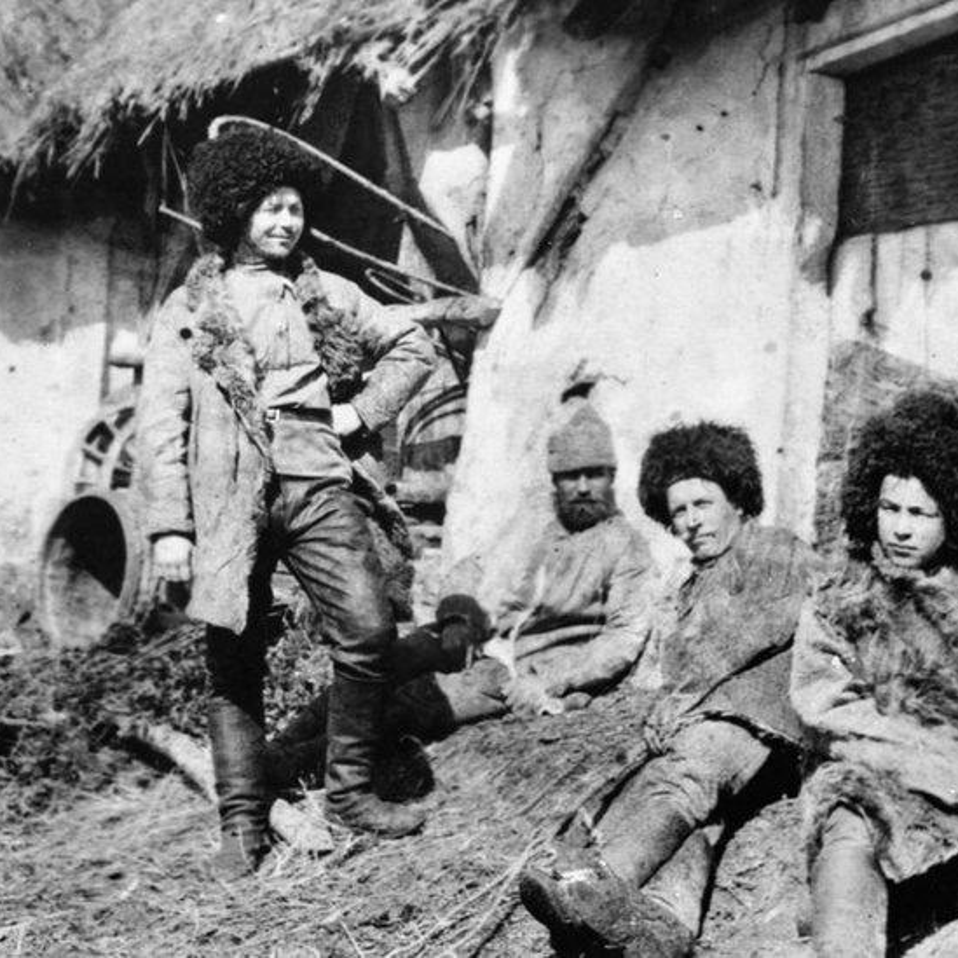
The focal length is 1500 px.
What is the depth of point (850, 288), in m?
5.457
